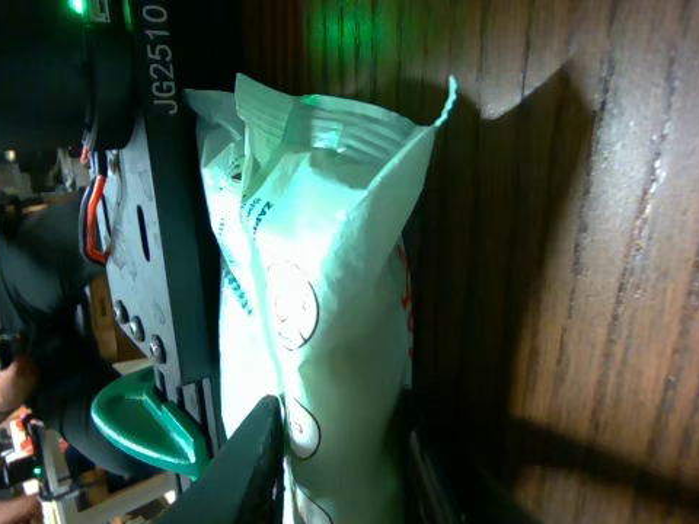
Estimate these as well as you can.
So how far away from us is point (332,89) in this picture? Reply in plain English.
The camera is 10.0cm from point (332,89).
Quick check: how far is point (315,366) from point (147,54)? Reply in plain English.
8.5cm or so.
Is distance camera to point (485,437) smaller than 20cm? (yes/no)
yes
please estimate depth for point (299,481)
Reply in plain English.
I'd say 8.3cm.
